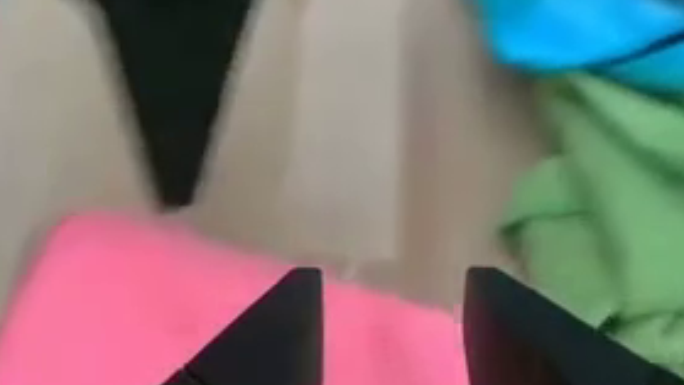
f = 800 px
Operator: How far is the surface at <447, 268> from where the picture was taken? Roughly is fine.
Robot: 284 mm
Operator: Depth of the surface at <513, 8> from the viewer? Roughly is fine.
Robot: 336 mm
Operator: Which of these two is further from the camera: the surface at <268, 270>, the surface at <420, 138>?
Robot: the surface at <420, 138>
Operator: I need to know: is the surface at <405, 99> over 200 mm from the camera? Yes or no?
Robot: yes
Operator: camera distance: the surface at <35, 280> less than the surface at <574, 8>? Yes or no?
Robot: yes
